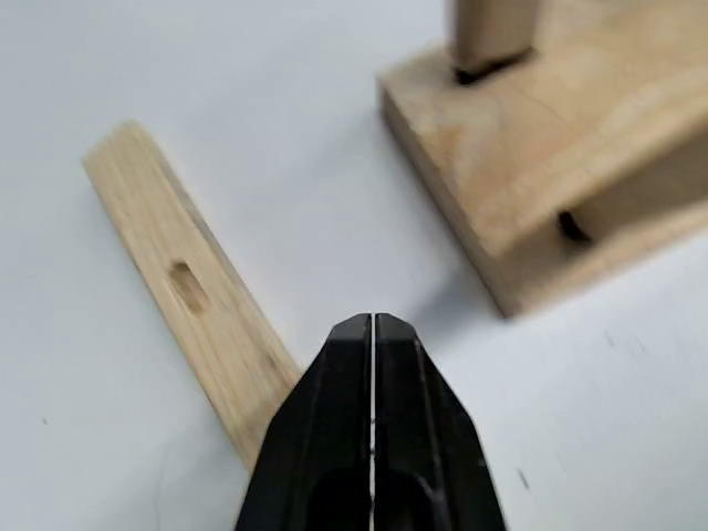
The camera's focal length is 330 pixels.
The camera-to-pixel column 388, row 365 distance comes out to 71 mm.
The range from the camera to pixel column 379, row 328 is 82 mm.
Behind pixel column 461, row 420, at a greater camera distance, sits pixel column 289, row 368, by 76 mm.
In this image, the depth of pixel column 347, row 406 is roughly 64 mm.
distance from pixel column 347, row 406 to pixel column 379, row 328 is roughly 24 mm
